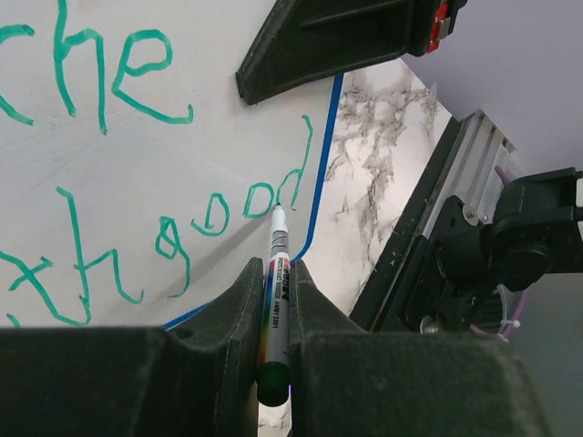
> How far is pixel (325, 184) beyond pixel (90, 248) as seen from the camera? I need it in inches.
About 8.2 inches.
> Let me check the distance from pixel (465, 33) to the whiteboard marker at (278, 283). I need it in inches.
About 21.2 inches.
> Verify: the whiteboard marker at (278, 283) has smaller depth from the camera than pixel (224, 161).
Yep.
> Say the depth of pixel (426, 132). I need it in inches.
About 19.2 inches.
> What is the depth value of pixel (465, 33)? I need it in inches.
About 19.9 inches.
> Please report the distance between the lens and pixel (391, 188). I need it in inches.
About 16.1 inches.
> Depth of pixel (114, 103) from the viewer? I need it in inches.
About 4.9 inches.
